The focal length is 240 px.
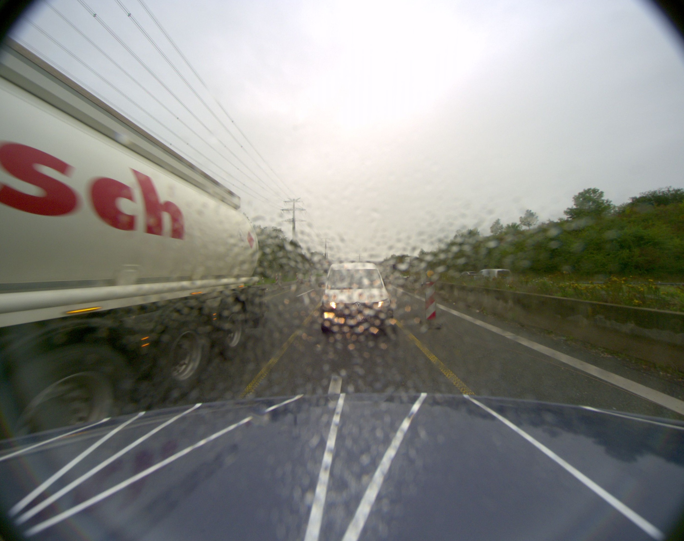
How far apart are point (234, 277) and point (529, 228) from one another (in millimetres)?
75811

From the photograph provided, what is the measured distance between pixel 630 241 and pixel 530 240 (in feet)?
49.2

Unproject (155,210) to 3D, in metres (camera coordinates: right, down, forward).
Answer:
(-2.19, -0.72, 2.79)

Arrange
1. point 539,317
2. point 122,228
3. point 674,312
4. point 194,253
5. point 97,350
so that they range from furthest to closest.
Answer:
point 539,317 → point 674,312 → point 194,253 → point 122,228 → point 97,350

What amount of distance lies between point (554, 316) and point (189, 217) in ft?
24.5

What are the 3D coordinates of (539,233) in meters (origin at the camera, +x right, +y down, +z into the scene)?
(43.78, -8.89, 53.60)

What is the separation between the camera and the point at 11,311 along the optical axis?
1.61 metres

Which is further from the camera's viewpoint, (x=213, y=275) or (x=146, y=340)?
(x=213, y=275)

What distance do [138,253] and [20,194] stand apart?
1023mm

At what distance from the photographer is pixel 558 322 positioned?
5255 mm

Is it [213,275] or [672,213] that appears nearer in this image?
[213,275]

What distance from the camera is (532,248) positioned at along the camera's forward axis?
49.8 m

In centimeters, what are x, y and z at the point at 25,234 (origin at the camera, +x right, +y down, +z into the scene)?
(-213, -26, 161)

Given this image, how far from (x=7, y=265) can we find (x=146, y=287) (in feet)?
3.95

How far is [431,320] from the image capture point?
250 inches

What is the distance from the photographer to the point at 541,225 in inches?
2270

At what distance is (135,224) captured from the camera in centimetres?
246

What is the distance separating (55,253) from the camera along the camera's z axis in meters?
1.80

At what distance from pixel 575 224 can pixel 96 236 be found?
222 ft

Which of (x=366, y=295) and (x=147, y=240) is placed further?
(x=366, y=295)

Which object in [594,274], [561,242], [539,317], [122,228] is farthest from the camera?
[561,242]

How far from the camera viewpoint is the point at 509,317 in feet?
21.9

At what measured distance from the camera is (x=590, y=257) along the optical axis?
3979cm
